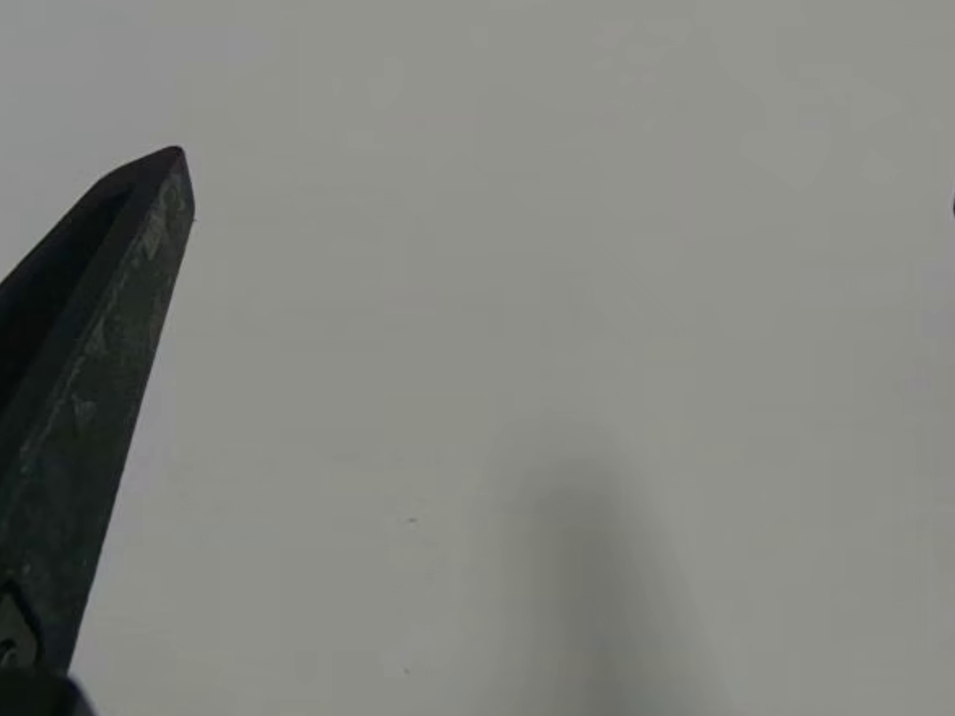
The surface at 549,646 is 0 millimetres above the table.
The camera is 176 millimetres above the table.
